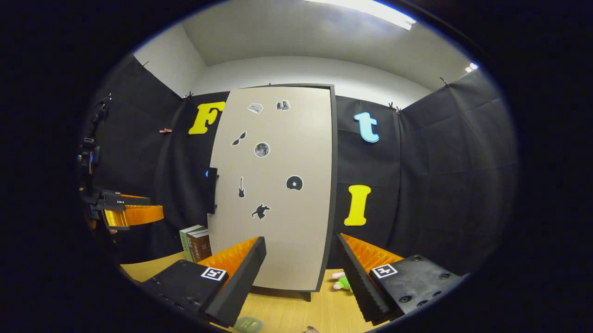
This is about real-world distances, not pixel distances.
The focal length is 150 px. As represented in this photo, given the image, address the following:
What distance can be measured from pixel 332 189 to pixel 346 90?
1158 millimetres

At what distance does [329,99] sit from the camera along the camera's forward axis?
1.427 ft

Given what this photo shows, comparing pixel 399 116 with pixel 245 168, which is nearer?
pixel 245 168

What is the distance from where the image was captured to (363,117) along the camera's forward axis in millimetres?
982

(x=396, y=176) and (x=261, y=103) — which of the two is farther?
(x=396, y=176)

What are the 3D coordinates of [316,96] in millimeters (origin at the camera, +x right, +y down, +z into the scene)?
(64, -283, 444)

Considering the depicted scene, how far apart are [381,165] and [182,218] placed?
5.057 ft

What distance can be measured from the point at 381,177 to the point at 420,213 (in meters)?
0.412

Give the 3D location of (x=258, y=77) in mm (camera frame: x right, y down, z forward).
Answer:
(-359, -961, 1068)

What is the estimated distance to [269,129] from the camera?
43.2 cm

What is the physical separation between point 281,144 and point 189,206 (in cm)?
93.2

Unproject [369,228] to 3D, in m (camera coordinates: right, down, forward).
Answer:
(0.495, 0.461, 0.872)

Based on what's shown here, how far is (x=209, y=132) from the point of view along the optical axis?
91.5 cm

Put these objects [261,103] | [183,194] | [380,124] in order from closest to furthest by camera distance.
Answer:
[261,103] < [183,194] < [380,124]

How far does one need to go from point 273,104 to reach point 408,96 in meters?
1.686

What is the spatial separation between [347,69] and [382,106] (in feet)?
2.133

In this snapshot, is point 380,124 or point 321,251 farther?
point 380,124

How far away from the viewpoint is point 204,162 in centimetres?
88.7

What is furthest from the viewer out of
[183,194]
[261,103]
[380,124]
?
[380,124]

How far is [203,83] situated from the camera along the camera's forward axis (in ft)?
3.353

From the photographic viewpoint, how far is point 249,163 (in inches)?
16.39

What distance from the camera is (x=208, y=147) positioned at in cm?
90.2

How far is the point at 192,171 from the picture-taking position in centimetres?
87.1
